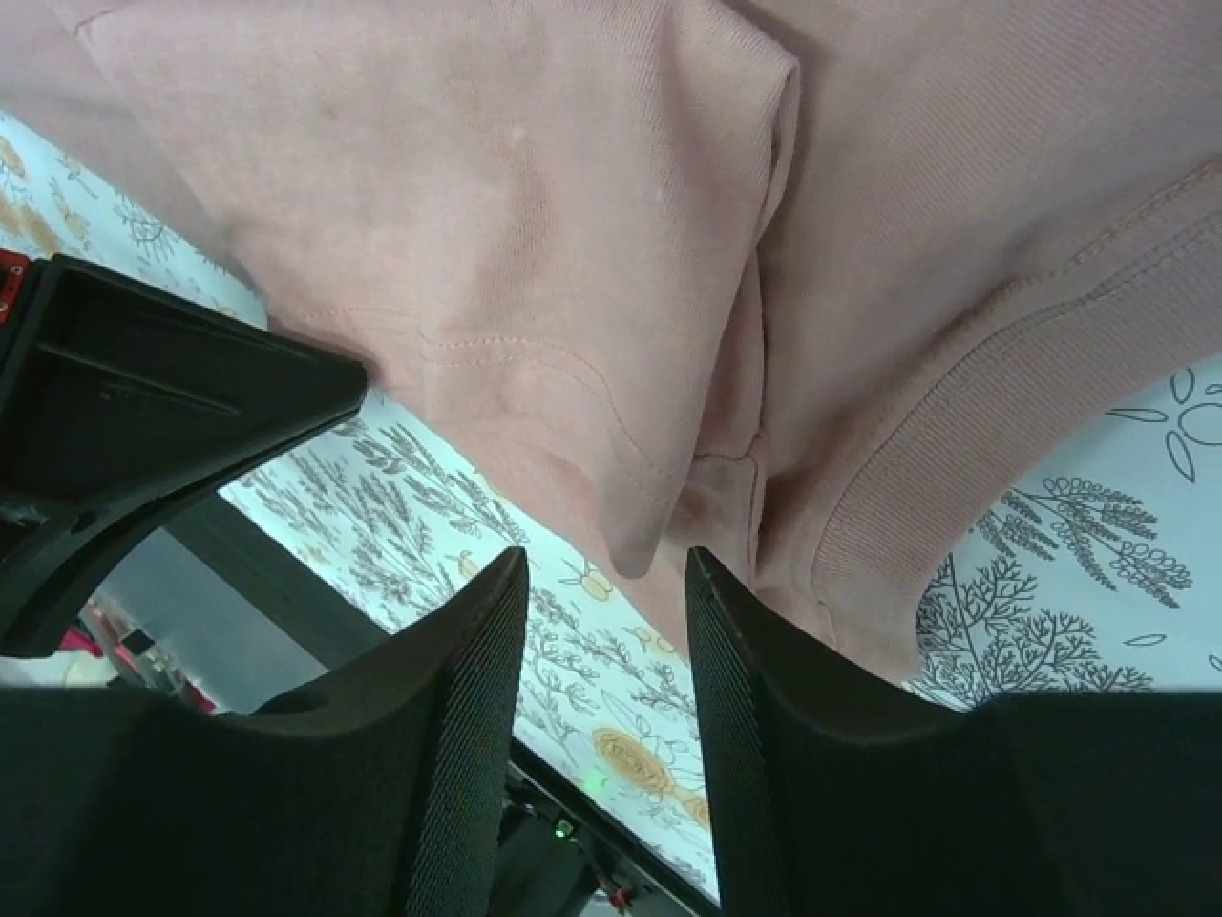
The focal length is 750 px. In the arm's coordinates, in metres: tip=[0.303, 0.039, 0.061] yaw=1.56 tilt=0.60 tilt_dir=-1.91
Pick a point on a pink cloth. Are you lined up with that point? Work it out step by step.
Pink cloth: pixel (757, 281)
Spot straight below the gripper: (636, 528)
Offset right in the picture ≈ 0.009 m
Offset up in the picture ≈ 0.046 m
Picture right, in the arm's axes = (cos(yaw), sin(yaw)) = (cos(1.56), sin(1.56)) = (0.011, 1.000)
Picture up, in the arm's axes = (-sin(yaw), cos(yaw)) = (-1.000, 0.011)
Move = offset right * picture right + offset up * picture up = 0.009 * (0.011, 1.000) + 0.046 * (-1.000, 0.011) = (-0.046, 0.010) m
New position = tip + move = (0.303, 0.039) + (-0.046, 0.010) = (0.257, 0.049) m
Distance to move = sqrt((-0.046)^2 + 0.010^2) = 0.047 m
Lined up (within 0.02 m)? 0.047 >= 0.02, so no
